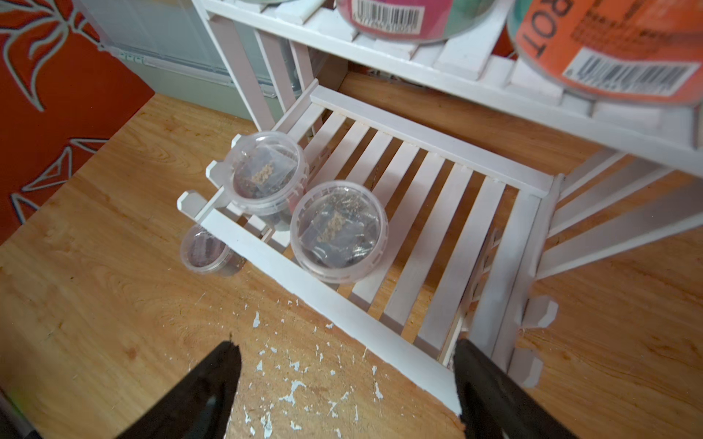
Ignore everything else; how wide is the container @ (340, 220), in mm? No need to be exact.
67

